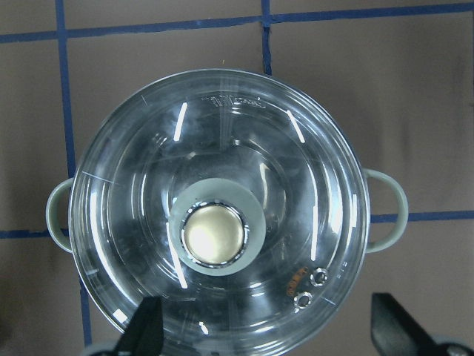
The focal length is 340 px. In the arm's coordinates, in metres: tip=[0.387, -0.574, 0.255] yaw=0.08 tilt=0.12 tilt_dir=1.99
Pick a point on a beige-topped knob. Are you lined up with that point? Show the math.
Beige-topped knob: at (212, 230)
Where the gripper would land: (258, 225)
Offset right in the picture ≈ -0.030 m
Offset up in the picture ≈ 0.025 m
Picture right, in the arm's axes = (cos(yaw), sin(yaw)) = (cos(0.08), sin(0.08)) = (0.997, 0.080)
Picture up, in the arm's axes = (-sin(yaw), cos(yaw)) = (-0.080, 0.997)
Move = offset right * picture right + offset up * picture up = -0.030 * (0.997, 0.080) + 0.025 * (-0.080, 0.997) = (-0.032, 0.023) m
Goal = tip + move = (0.387, -0.574) + (-0.032, 0.023) = (0.355, -0.551) m
Length of the move = sqrt((-0.032)^2 + 0.023^2) = 0.039 m
Lined up (within 0.02 m)? 0.039 >= 0.02, so no
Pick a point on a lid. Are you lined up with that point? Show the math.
Lid: at (219, 199)
Where the gripper would land: (258, 225)
Offset right in the picture ≈ -0.027 m
Offset up in the picture ≈ 0.044 m
Picture right, in the arm's axes = (cos(yaw), sin(yaw)) = (cos(0.08), sin(0.08)) = (0.997, 0.080)
Picture up, in the arm's axes = (-sin(yaw), cos(yaw)) = (-0.080, 0.997)
Move = offset right * picture right + offset up * picture up = -0.027 * (0.997, 0.080) + 0.044 * (-0.080, 0.997) = (-0.030, 0.042) m
Goal = tip + move = (0.387, -0.574) + (-0.030, 0.042) = (0.357, -0.532) m
Length of the move = sqrt((-0.030)^2 + 0.042^2) = 0.052 m
Lined up (within 0.02 m)? 0.052 >= 0.02, so no
